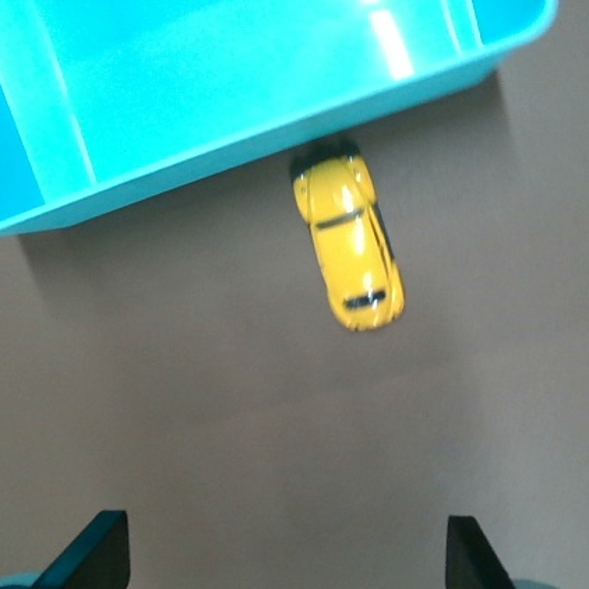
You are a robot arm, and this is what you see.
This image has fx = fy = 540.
<question>Should the gripper move to the right or to the left in order to line up with the yellow toy car?</question>
<answer>right</answer>
<question>Lateral alignment with the turquoise plastic bin @ [28, 115]: which direction should the gripper move?</question>
<answer>left</answer>
